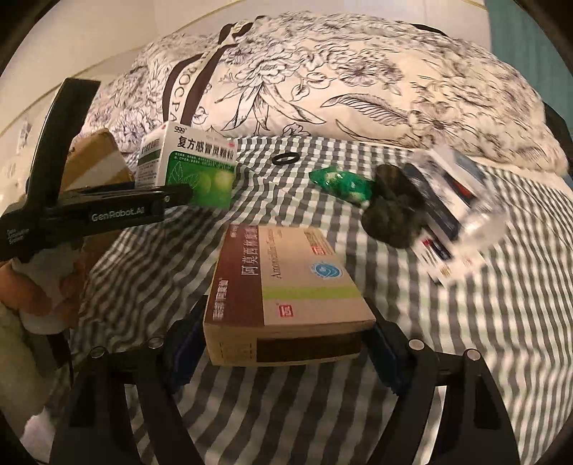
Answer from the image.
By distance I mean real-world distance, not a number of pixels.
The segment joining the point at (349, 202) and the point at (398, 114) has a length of 19 cm.
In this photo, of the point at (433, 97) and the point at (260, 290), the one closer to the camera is the point at (260, 290).
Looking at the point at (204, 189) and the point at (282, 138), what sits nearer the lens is the point at (204, 189).
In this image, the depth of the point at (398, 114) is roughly 27 cm.
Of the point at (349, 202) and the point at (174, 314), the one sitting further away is the point at (349, 202).
